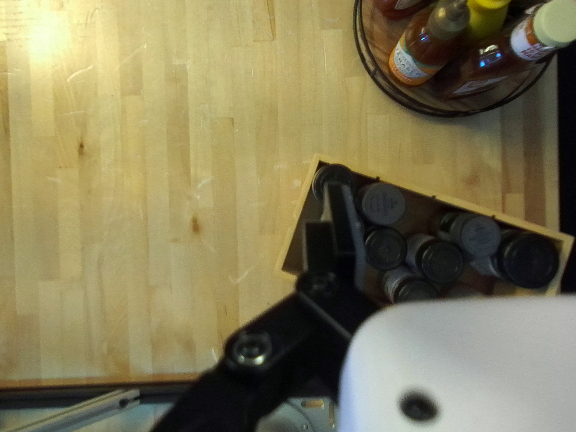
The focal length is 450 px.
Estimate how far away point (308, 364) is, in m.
0.113
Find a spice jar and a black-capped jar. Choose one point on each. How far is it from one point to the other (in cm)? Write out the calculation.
Spice jar: pixel (409, 287), depth ≈ 46.1 cm
Black-capped jar: pixel (434, 260), depth ≈ 45.6 cm
Difference in the image plane ≈ 3.8 cm
Depth difference = 46.1 - 45.6 = 0.5 cm
Total distance = √(difference in the image plane² + depth difference²) = √(3.8² + 0.5²) = 3.8 cm
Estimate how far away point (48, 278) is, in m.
0.572
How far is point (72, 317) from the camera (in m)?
0.573
